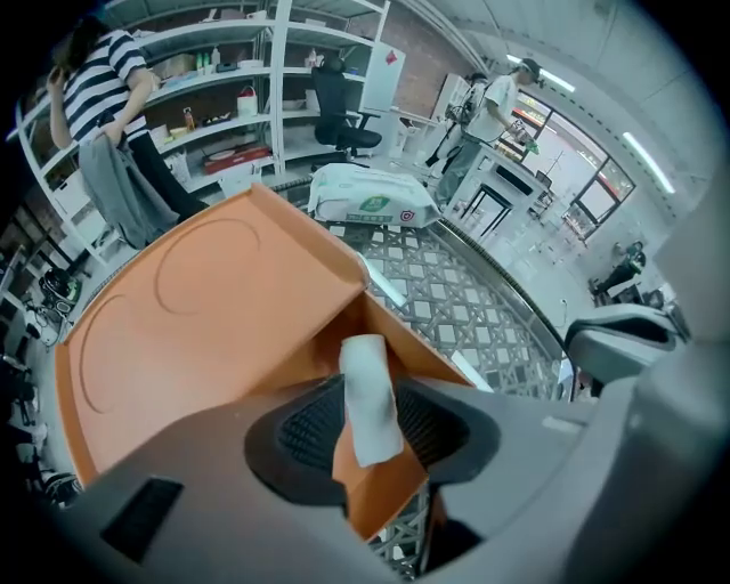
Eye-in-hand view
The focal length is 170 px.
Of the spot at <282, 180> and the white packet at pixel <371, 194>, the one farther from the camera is the spot at <282, 180>.
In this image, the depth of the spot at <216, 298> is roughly 80mm.
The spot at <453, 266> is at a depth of 254mm.
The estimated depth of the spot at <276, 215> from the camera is 110mm.
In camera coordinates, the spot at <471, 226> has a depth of 1738mm.
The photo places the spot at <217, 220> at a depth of 104mm.
